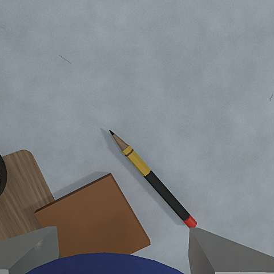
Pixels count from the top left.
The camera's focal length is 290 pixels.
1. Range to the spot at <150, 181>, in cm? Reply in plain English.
Along the camera's viewing axis, the spot at <150, 181> is 24.8 centimeters out.
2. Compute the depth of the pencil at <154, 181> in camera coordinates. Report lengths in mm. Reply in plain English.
The pencil at <154, 181> is at a depth of 248 millimeters.
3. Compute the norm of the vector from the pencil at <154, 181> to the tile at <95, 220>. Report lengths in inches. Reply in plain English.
The vector from the pencil at <154, 181> to the tile at <95, 220> has a length of 2.6 inches.
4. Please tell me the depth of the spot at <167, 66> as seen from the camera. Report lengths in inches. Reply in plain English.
From the viewpoint of this photo, the spot at <167, 66> is 9.2 inches away.
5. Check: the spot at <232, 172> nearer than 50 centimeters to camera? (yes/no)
Yes.
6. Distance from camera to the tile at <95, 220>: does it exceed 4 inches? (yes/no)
Yes.
